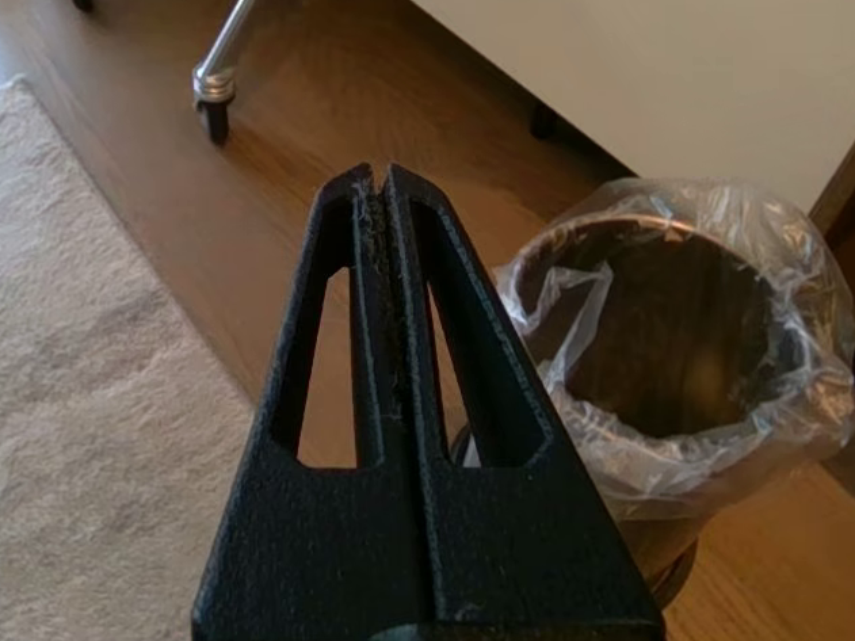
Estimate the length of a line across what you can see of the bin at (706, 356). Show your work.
Actual size: about 24.0 cm
Edges: (614, 182), (772, 481)
Size in pixels = sqrt((772 - 614)^2 + (481 - 182)^2) = 338 px
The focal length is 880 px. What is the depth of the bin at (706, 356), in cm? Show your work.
Distance = focal length * actual size / size in pixels = 880 * 24.0 / 338 = 62.5 cm
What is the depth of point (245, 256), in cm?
102.7
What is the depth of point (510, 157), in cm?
113.4
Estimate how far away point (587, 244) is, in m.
0.66
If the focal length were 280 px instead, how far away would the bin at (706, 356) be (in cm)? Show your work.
Distance = focal length * actual size / size in pixels = 280 * 24.0 / 338 = 19.9 cm
